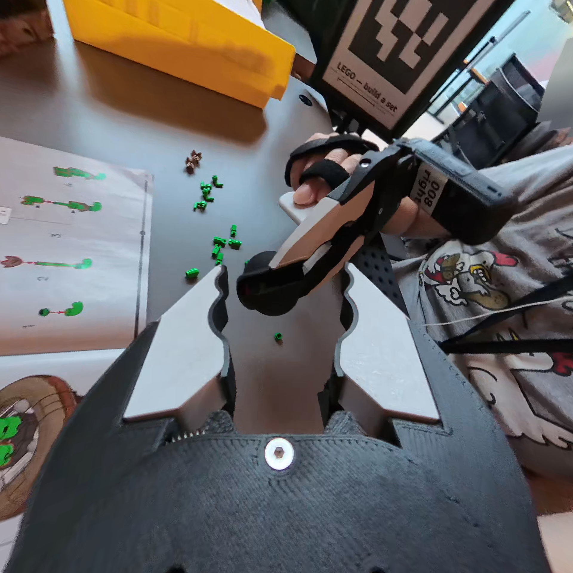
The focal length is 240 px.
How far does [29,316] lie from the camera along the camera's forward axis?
0.543ft

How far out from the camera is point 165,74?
350 mm

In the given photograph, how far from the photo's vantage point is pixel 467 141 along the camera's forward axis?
148.1 cm

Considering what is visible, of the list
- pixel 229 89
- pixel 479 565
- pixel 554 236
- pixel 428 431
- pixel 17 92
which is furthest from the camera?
pixel 229 89

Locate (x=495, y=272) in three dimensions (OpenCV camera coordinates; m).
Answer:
(0.275, -0.018, 0.317)

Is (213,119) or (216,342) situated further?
(213,119)

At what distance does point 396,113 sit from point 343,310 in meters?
0.633

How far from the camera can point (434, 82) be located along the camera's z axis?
0.483m

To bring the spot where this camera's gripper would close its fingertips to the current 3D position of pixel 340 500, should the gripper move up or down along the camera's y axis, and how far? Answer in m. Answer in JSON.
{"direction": "down", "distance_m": 0.053}

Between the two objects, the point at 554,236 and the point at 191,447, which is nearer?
the point at 191,447

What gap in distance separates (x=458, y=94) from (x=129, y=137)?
19.276 ft

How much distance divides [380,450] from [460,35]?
673 millimetres

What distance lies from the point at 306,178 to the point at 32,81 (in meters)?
0.310

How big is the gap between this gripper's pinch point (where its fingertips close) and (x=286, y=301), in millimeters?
36

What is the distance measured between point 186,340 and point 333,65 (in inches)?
26.46

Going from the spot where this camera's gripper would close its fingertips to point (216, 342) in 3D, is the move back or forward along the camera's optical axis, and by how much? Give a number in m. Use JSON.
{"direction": "back", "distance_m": 0.071}

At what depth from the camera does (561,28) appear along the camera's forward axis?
360.6 centimetres

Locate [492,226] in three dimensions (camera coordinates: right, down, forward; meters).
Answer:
(0.155, -0.045, 0.181)

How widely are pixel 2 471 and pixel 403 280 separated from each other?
1.605ft

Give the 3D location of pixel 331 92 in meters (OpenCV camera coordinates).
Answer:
(0.103, -0.448, 0.555)

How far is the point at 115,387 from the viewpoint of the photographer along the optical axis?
6.7cm

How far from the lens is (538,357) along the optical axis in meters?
0.273

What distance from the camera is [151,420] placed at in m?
0.061

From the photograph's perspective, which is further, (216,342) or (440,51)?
(440,51)

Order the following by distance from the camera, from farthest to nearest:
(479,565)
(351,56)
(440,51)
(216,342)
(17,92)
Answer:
(351,56) → (440,51) → (17,92) → (216,342) → (479,565)

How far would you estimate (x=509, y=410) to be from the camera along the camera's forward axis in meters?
0.285

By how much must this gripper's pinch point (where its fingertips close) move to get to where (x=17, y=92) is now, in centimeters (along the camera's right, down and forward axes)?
(-26.3, -17.5, 8.3)
